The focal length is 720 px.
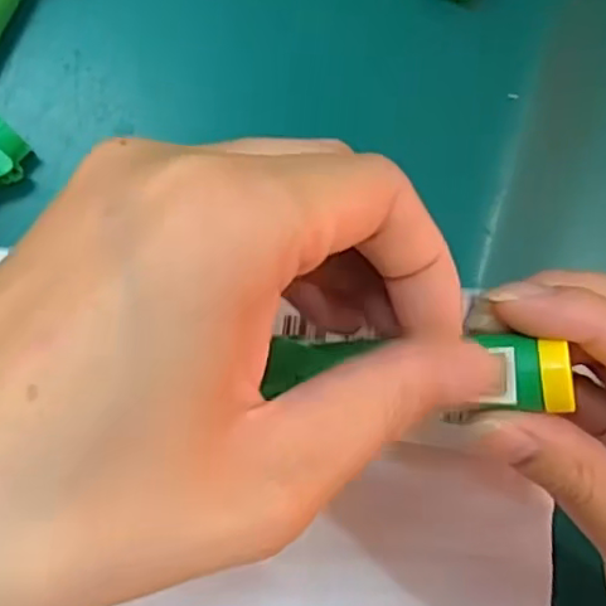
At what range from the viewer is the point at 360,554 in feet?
0.90

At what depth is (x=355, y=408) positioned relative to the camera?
0.14 meters

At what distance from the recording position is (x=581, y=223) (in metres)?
0.32

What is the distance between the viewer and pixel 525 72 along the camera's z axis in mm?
293

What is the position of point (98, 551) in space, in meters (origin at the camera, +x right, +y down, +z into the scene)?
(-0.031, 0.037, 0.112)

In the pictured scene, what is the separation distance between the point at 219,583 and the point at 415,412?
146 millimetres

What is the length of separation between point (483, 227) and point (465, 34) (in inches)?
3.15

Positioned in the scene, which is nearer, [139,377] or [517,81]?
[139,377]

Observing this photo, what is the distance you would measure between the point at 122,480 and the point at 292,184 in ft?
0.18

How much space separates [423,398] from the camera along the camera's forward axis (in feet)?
0.49

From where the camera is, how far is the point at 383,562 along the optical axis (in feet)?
0.90

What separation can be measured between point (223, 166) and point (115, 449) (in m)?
0.05

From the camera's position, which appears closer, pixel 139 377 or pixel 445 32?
pixel 139 377

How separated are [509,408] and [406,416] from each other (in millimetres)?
34

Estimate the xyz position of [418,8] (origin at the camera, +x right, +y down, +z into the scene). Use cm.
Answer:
(4.7, -12.1, 28.8)

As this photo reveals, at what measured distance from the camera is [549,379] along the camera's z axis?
0.17 m

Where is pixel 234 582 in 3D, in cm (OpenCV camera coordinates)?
(-2.4, 9.9, 26.3)

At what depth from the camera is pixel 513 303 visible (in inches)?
6.44

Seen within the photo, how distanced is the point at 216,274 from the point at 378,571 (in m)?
0.20

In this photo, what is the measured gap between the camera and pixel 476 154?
30.3cm
